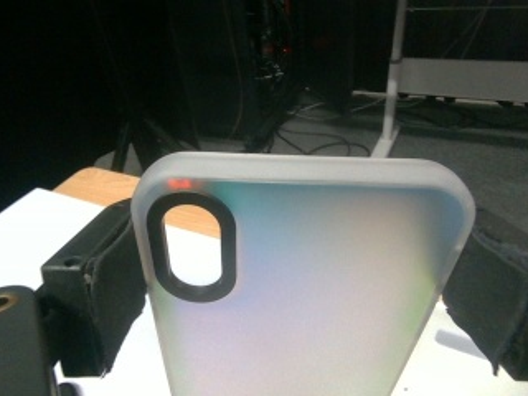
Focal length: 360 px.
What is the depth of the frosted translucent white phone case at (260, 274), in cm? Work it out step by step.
Physical size ≈ 6.7 cm
Opposite edges: (144, 274), (449, 274)
Size in pixels = 449 − 144 = 305 px
Distance = focal length × physical size / size in pixels = 360 × 6.7 / 305 = 7.9 cm
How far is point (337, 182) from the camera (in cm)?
6.7
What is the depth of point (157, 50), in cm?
138.3
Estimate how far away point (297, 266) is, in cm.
7.7
